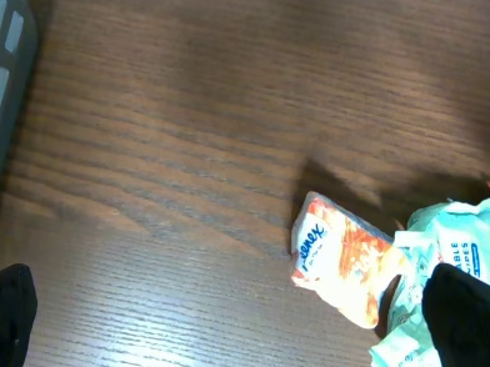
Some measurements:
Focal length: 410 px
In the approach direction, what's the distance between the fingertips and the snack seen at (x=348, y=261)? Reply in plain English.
The remaining forward travel before the fingers are even with the snack seen at (x=348, y=261) is 10 cm.
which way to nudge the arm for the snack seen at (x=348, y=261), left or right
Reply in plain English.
To line up with the snack seen at (x=348, y=261), the gripper must shift right.
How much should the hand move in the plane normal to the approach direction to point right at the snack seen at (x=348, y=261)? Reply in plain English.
To center the snack seen at (x=348, y=261) on the tool axis, the gripper moves 6 cm right and 8 cm down.
